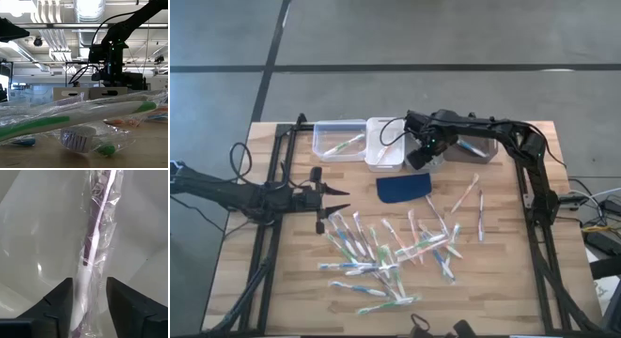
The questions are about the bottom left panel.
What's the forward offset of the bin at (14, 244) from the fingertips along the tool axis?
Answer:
3.1 cm.
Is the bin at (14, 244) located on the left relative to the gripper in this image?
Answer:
Yes
